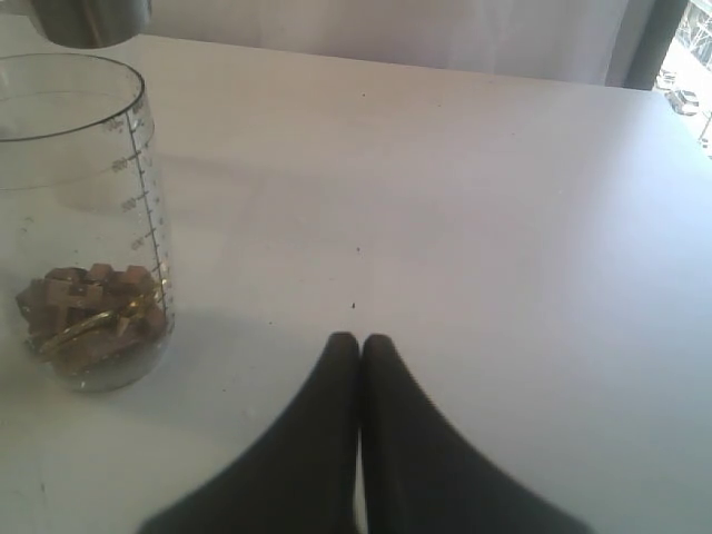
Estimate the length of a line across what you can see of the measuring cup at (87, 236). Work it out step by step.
Physical size: about 16.3 cm
Opposite edges: (87, 56), (87, 391)
Size in pixels = 391 - 56 = 335 px
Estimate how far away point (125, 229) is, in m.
0.235
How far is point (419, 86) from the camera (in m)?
0.645
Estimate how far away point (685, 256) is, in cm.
40.4
